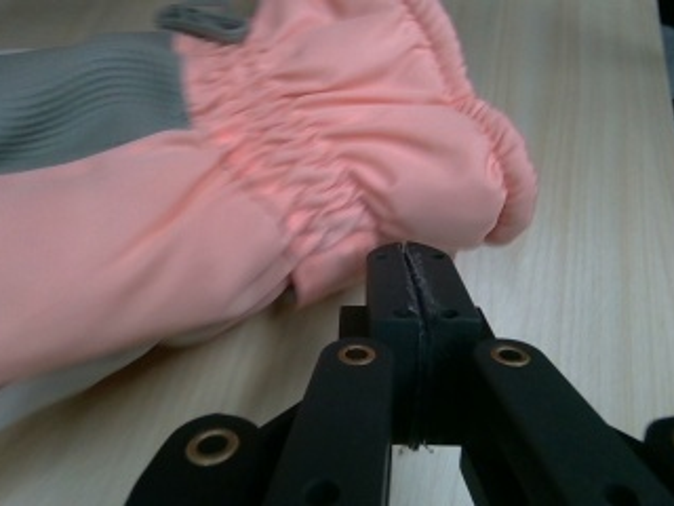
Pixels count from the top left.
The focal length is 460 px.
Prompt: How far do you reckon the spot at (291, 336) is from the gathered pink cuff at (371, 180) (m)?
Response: 0.042 m

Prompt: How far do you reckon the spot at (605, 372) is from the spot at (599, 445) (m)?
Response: 0.094 m

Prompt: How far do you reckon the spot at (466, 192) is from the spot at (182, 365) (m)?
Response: 0.082 m

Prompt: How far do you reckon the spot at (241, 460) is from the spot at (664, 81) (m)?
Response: 0.237 m

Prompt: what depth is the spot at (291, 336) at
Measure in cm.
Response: 11.1 cm

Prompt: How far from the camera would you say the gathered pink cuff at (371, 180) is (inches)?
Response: 4.0 in

